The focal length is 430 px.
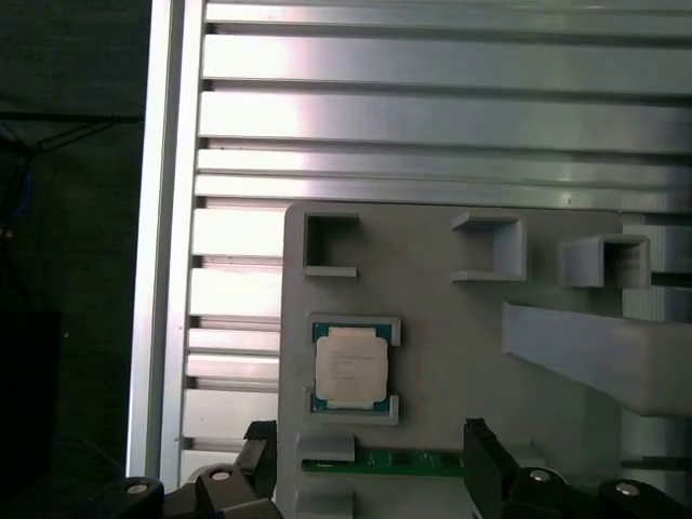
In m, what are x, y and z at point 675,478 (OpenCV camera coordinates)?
(0.212, 0.137, 0.272)

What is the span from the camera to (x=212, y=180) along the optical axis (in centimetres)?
28.4

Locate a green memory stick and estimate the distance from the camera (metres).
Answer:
[378, 463], 0.250 metres

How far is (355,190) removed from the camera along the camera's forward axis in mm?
282

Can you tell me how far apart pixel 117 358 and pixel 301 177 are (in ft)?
3.443

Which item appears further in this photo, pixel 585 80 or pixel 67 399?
pixel 67 399

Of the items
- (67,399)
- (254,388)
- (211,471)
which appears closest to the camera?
(211,471)

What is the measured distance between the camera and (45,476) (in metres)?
1.102

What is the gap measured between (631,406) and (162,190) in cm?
27.5

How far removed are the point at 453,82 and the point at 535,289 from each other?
145mm

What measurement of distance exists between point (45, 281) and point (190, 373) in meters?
1.101

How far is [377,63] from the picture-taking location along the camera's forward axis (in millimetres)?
285

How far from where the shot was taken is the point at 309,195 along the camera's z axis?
0.927 feet

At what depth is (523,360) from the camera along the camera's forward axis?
10.60 inches

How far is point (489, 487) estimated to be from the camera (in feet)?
0.383

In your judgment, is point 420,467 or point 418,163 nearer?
point 420,467

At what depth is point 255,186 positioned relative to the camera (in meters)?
0.284

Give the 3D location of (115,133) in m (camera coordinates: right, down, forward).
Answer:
(-0.616, -0.351, 1.145)
